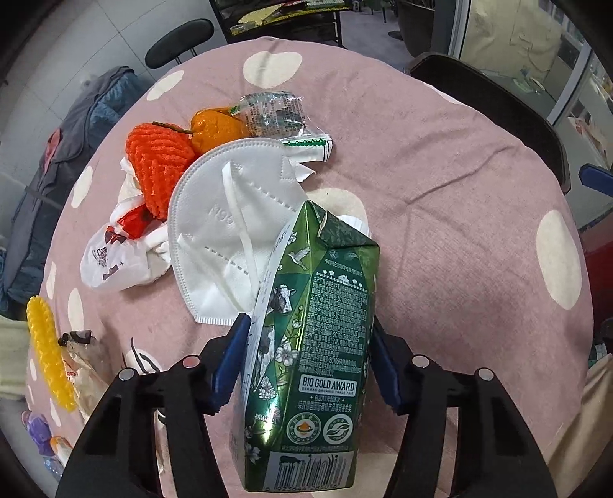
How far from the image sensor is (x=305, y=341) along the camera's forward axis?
7.7 cm

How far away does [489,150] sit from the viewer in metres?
0.118

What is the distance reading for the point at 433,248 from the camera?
0.392ft

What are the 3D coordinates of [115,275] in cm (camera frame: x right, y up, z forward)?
(-13.9, -1.3, 12.8)

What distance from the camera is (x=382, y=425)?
97 millimetres

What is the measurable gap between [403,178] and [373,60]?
163mm

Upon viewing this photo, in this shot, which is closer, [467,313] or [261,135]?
[467,313]

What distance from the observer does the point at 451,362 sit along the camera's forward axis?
9.6 cm

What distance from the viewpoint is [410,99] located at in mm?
148

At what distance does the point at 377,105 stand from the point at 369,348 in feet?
0.572

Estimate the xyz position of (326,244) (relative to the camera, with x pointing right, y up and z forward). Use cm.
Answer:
(0.7, 0.5, 9.3)

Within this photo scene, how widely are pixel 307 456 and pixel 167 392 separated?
0.172 feet

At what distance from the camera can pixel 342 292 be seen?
0.089 m

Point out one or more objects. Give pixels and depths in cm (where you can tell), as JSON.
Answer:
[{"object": "pink dotted tablecloth", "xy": [440, 215], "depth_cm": 12.2}, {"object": "orange peel", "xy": [215, 130], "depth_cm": 14.3}, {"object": "yellow foam net", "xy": [50, 353]}, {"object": "green milk carton", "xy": [317, 345], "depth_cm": 7.8}, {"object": "white bag", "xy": [111, 261], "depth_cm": 13.5}]

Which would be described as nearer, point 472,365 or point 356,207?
point 472,365

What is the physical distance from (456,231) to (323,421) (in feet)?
0.388

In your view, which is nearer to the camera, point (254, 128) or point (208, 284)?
point (208, 284)

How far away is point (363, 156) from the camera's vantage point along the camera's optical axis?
0.158 meters
